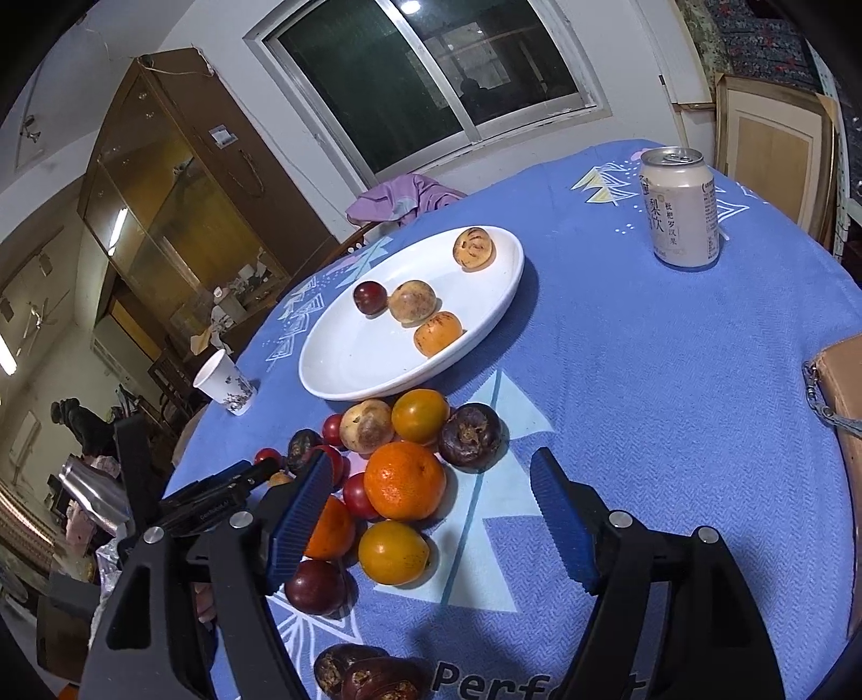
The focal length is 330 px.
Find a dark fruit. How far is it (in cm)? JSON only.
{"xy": [468, 441], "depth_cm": 19.0}
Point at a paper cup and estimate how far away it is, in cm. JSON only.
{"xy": [220, 380], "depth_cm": 39.7}
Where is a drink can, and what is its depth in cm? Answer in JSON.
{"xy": [678, 183], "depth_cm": 15.8}
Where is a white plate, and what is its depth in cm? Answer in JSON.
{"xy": [354, 356], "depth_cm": 35.0}
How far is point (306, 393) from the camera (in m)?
0.369
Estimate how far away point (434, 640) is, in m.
0.128
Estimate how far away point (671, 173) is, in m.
0.159
